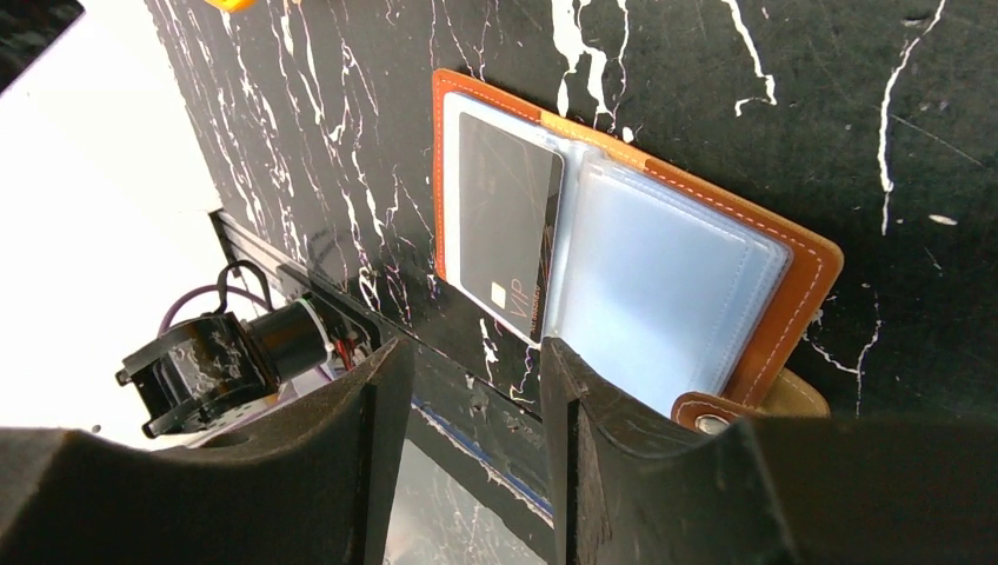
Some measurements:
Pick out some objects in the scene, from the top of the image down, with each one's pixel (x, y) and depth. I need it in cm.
black VIP card: [510, 185]; 18.9 cm
brown leather card wallet: [758, 381]; 14.7 cm

